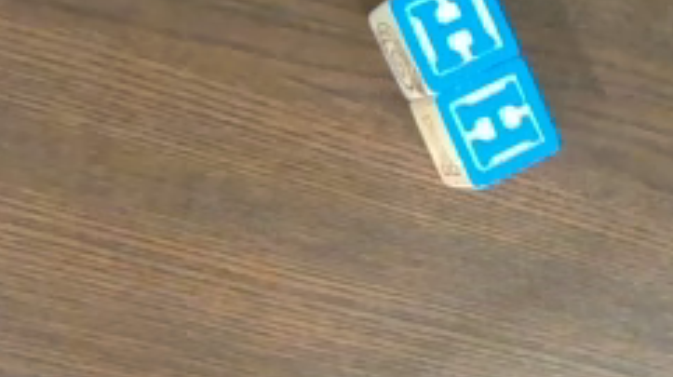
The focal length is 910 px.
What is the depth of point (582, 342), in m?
0.30
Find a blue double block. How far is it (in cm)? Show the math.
Position in the image: (450, 20)
Edge pixels: (431, 95), (520, 55)
Size in the image = sqrt((520 - 431)^2 + (95 - 55)^2) = 98 px
Actual size ≈ 2.9 cm
Depth = focal length * actual size / size in the image = 910 * 2.9 / 98 = 26.9 cm
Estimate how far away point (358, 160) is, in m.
0.28
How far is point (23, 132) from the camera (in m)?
0.26
